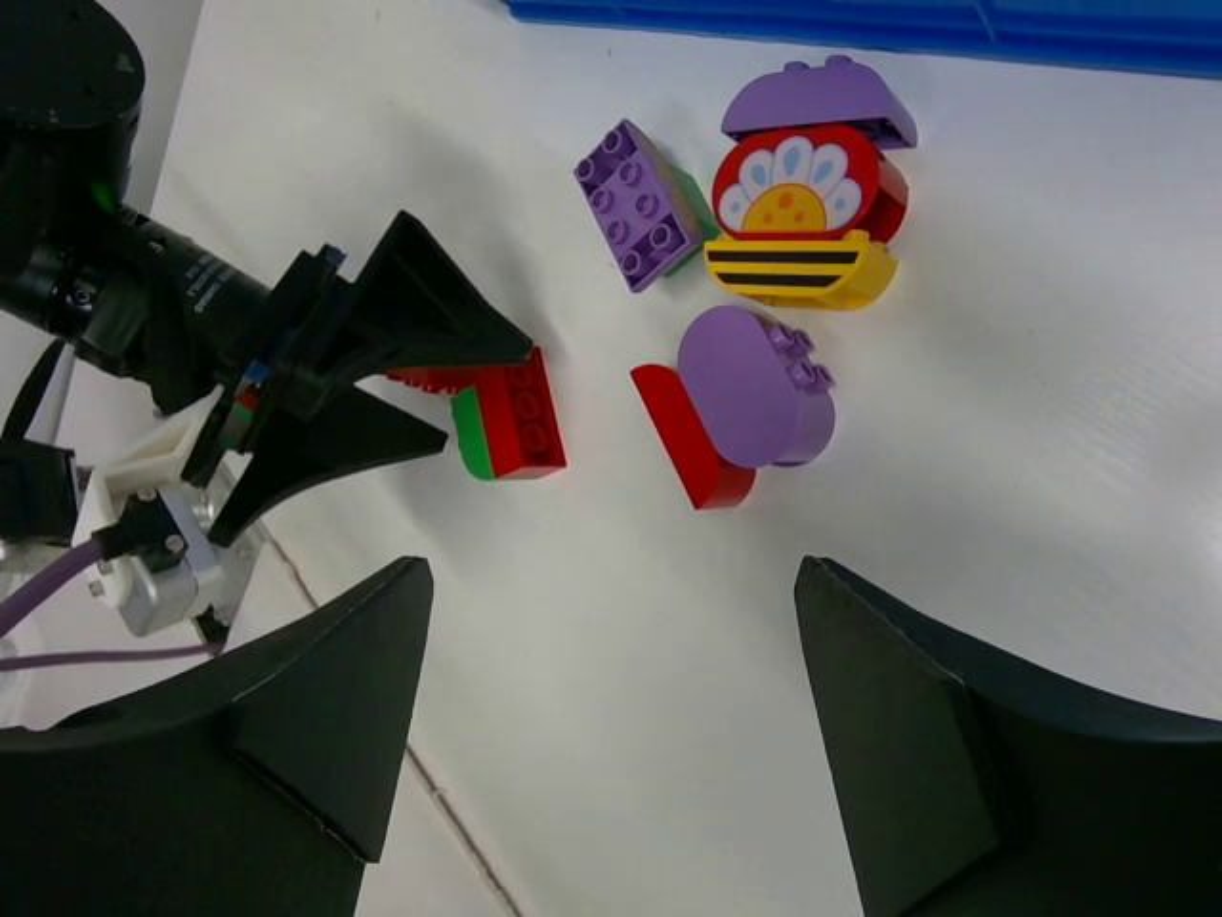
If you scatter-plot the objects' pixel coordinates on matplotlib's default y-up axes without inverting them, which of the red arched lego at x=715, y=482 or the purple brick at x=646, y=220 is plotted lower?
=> The purple brick.
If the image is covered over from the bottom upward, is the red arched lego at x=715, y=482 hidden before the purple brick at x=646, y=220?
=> Yes.
